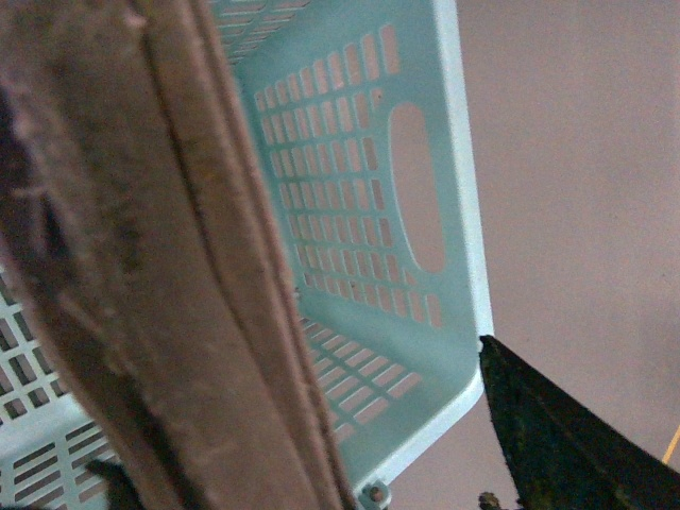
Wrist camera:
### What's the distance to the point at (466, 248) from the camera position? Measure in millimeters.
around 253 mm

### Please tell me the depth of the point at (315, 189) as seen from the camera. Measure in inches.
around 12.8 in

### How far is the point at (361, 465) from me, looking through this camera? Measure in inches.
around 9.5 in

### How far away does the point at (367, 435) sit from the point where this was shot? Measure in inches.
around 10.2 in

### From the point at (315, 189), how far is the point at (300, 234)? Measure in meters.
around 0.047 m

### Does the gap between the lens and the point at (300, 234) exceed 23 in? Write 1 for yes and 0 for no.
0

